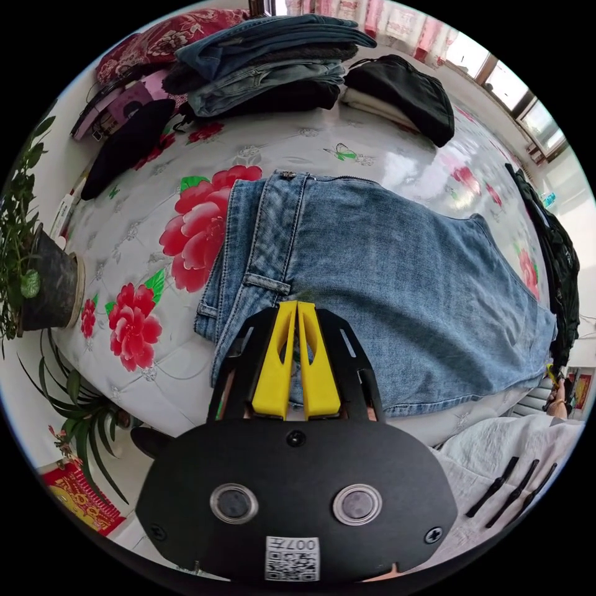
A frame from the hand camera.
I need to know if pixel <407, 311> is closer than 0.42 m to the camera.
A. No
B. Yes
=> B. Yes
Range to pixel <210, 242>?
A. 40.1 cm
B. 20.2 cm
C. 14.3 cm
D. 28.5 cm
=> B. 20.2 cm
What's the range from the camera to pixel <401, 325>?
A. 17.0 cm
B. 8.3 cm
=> A. 17.0 cm
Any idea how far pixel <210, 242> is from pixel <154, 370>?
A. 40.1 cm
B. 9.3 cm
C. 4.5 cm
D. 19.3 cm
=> D. 19.3 cm
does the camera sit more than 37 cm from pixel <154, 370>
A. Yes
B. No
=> B. No
